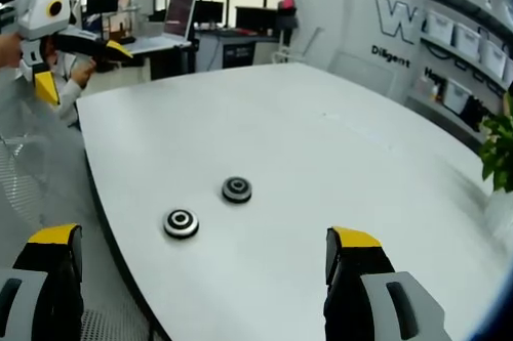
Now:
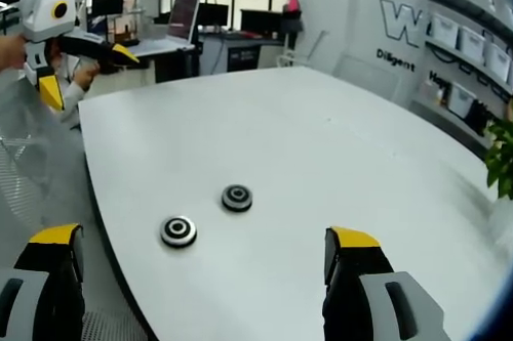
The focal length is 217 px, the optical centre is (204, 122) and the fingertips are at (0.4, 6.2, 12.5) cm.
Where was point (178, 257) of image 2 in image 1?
[180, 248]
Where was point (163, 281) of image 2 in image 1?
[167, 272]
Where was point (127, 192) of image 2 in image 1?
[128, 186]
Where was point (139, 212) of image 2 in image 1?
[140, 205]
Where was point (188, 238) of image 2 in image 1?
[190, 229]
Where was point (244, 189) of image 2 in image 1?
[244, 181]
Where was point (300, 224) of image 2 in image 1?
[298, 217]
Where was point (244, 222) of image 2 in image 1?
[244, 214]
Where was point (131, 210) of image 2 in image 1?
[133, 203]
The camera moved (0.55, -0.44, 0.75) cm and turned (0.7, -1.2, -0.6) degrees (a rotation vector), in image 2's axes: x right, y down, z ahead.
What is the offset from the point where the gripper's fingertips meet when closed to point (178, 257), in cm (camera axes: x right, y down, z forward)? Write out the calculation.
In image 1: (180, 248)
Lens distortion: too large to triangulate
Estimated depth ≈ 21.3 cm
Right of the camera ≈ -3.1 cm
Down from the camera ≈ 15.6 cm
Offset = (right, down, depth) − fingertips = (-3.1, 15.6, 21.3) − (0.4, 6.2, 12.5) = (-3.5, 9.4, 8.8) cm
Is that point where the fingertips would close? no
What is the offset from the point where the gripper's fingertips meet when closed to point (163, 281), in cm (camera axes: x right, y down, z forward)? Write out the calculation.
In image 1: (167, 272)
Lens distortion: too large to triangulate
Estimated depth ≈ 18.4 cm
Right of the camera ≈ -4.4 cm
Down from the camera ≈ 17.1 cm
Offset = (right, down, depth) − fingertips = (-4.4, 17.1, 18.4) − (0.4, 6.2, 12.5) = (-4.8, 10.9, 5.9) cm
Is that point where the fingertips would close? no
